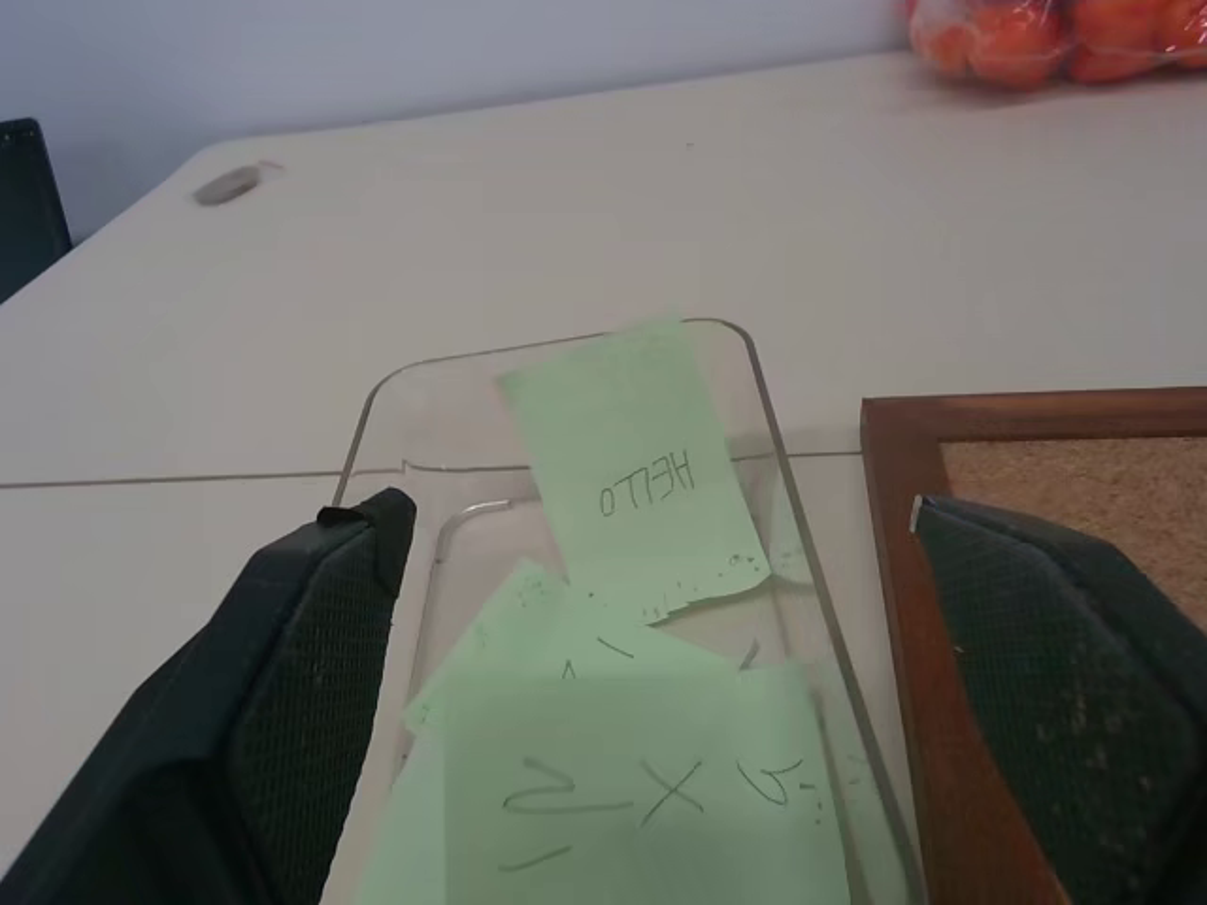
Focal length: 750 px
What's the depth to the green note? Give it in mm. Leave out the unit.
206
What's the green note's width? Give it in mm. Leave out the unit.
54
